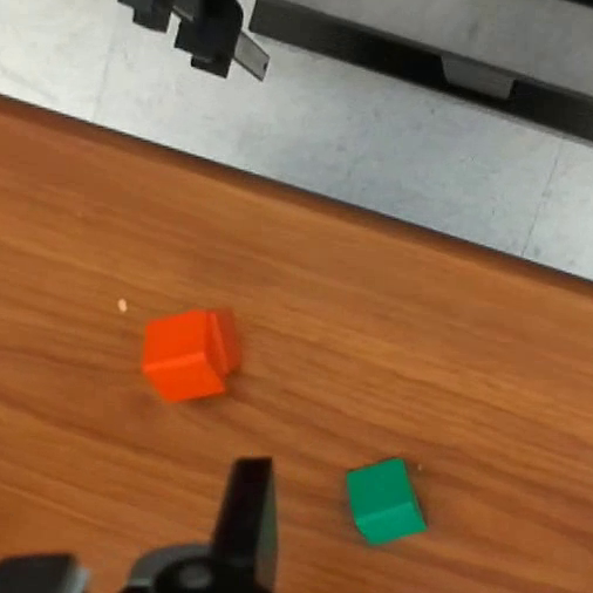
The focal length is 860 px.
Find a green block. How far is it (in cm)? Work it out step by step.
Position in the image: (383, 502)
Opposite edges: (371, 465), (395, 539)
Span in pixels = sqrt((395 - 371)**2 + (539 - 465)**2) = 78 px
True span ~ 3.7 cm
Distance = focal length * true span / span in pixels = 860 * 3.7 / 78 = 40.8 cm
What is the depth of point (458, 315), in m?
0.405
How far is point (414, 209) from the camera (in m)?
1.121
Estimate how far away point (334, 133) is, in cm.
111.8
